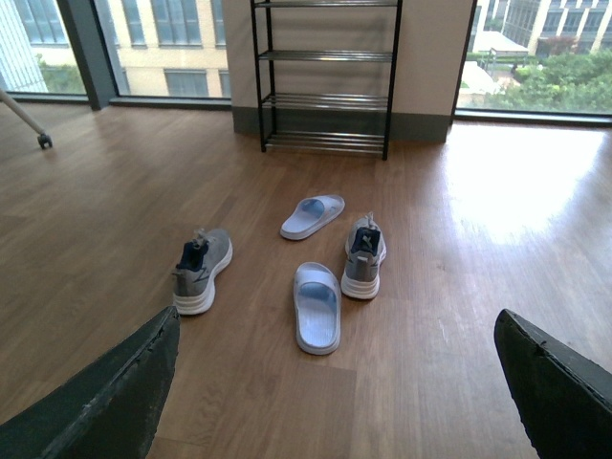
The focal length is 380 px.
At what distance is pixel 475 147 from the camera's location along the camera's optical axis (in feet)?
5.32

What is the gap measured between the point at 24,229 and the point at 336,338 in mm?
954

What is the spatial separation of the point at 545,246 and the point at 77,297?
116.7 centimetres

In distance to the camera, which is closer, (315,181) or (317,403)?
(317,403)

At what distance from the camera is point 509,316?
95 millimetres

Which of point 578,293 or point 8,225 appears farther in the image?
point 8,225

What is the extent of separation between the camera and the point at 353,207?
1182 mm

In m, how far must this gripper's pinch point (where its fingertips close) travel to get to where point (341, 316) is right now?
0.72

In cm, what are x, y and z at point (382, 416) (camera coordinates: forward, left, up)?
(61.5, -12.3, -29.7)

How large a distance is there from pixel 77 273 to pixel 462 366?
0.88 metres

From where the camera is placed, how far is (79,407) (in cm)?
6.5

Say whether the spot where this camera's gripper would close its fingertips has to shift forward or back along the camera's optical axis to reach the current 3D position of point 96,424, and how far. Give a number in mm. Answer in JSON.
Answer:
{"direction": "back", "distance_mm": 34}

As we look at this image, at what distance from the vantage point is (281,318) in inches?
31.52

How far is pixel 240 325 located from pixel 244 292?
0.10 m

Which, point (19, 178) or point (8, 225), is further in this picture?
point (19, 178)

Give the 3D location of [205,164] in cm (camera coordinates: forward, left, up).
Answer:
(146.8, 39.0, 26.6)

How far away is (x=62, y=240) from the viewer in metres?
1.03

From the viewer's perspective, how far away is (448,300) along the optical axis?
83.6 centimetres

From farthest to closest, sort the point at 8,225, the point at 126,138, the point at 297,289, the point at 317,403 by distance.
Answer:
the point at 126,138 → the point at 8,225 → the point at 297,289 → the point at 317,403

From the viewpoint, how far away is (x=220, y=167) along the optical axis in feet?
4.73

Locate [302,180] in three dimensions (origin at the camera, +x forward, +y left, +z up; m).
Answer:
(1.355, 0.013, 0.191)

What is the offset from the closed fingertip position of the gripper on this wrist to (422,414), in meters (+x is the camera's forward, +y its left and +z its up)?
(0.517, -0.182, -0.273)

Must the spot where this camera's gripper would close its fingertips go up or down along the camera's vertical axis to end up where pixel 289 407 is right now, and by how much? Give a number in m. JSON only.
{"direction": "down", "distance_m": 0.266}

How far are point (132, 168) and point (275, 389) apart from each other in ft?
3.67

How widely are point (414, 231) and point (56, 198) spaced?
3.724 feet

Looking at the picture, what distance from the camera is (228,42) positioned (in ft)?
4.86

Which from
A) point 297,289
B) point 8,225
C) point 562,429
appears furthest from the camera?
point 8,225
